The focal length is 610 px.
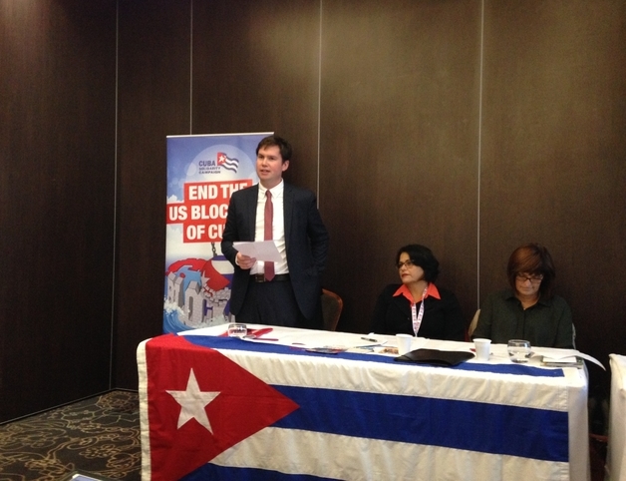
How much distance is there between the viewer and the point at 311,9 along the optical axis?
402cm

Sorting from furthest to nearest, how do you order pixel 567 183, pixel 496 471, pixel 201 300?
pixel 201 300, pixel 567 183, pixel 496 471

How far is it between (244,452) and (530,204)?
85.0 inches

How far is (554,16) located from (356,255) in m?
1.80

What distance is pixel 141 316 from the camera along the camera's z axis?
14.8 ft

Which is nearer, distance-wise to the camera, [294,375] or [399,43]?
[294,375]

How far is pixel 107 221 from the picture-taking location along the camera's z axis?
4.50m

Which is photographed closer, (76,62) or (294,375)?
(294,375)

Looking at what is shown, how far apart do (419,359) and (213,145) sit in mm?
2434

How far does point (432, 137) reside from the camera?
370 cm

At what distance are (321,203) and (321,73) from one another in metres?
0.85

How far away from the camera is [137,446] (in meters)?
3.29

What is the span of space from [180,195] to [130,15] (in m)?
1.51

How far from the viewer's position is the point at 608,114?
10.9 ft

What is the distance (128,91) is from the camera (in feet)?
14.9

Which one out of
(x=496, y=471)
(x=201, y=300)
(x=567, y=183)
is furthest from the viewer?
(x=201, y=300)

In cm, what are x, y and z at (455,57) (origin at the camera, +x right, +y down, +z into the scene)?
(85, -110, 365)

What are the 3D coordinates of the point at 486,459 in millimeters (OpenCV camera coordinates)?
(552, 694, 1928)

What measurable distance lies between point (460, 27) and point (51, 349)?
3324 mm

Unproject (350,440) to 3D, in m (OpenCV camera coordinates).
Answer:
(0.13, 0.70, 2.12)

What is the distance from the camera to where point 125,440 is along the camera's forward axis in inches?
133

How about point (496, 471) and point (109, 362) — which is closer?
point (496, 471)

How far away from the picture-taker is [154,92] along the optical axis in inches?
176
